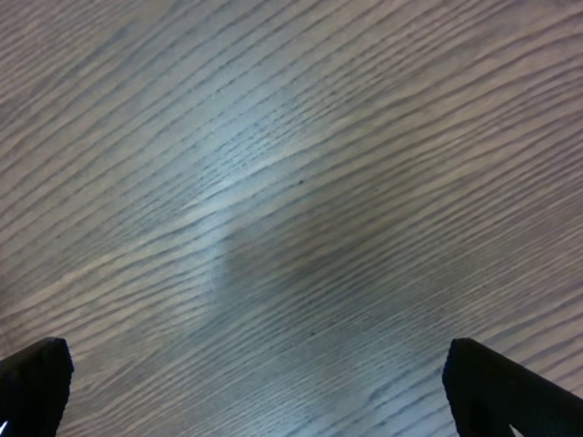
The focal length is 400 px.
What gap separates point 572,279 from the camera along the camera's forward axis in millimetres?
262

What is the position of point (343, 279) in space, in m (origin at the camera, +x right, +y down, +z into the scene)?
(0.032, 0.039, 0.257)

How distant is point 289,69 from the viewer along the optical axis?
0.806 ft

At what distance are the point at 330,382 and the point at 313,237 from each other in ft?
0.318

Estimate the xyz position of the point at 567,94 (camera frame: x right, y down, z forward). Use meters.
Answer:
(0.165, -0.075, 0.253)

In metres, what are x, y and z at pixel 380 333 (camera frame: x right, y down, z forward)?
(0.057, 0.074, 0.260)

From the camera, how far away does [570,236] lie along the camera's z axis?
25.9cm

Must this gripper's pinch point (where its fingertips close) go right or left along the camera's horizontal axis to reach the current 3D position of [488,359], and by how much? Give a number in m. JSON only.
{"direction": "right", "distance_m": 0.049}

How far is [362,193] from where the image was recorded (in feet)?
0.830

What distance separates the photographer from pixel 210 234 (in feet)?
0.826

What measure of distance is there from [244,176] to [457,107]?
0.137 meters

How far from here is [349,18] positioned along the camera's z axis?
0.245 m

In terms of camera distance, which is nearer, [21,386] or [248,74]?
[21,386]

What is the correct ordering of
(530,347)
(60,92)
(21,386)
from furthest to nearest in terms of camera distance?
(530,347), (60,92), (21,386)

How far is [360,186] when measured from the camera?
0.829 ft

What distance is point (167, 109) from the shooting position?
245mm

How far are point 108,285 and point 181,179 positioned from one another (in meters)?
0.087

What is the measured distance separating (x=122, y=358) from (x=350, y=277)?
162 mm

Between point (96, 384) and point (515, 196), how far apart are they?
0.982 feet

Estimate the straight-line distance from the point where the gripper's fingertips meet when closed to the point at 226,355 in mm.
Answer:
176

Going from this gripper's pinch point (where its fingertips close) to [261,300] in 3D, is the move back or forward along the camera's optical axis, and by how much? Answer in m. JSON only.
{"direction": "forward", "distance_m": 0.161}

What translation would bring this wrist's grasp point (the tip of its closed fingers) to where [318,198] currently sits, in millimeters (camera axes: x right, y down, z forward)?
(27, -47, 158)

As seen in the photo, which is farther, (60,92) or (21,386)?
(60,92)

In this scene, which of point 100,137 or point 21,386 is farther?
point 100,137

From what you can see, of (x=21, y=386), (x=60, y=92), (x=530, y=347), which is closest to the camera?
(x=21, y=386)

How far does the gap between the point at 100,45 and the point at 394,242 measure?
0.742 ft

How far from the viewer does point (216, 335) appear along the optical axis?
25.7 centimetres
